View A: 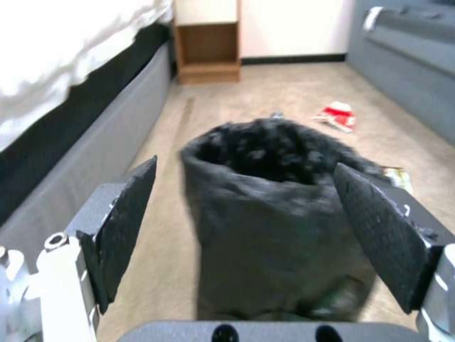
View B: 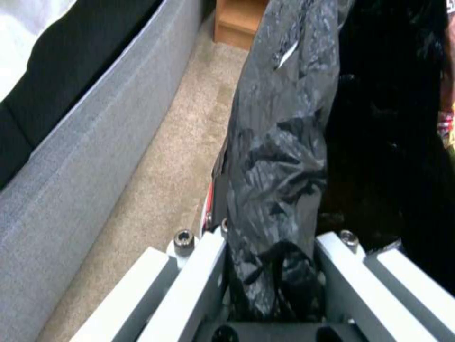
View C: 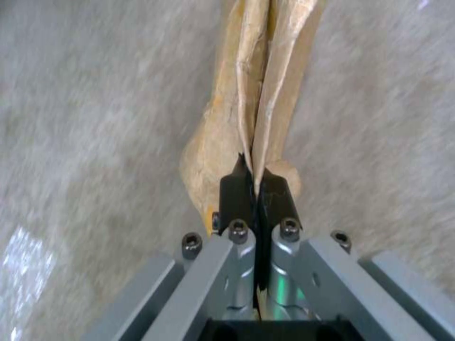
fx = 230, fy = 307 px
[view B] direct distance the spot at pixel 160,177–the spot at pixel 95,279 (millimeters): 206
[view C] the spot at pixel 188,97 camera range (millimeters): 224
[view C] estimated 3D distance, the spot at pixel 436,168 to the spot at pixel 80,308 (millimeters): 321
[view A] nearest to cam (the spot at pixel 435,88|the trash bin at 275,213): trash bin at 275,213
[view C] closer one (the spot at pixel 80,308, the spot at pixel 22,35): spot at pixel 80,308
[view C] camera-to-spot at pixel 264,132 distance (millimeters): 121
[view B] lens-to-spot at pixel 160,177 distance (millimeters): 548
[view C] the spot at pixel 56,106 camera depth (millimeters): 226
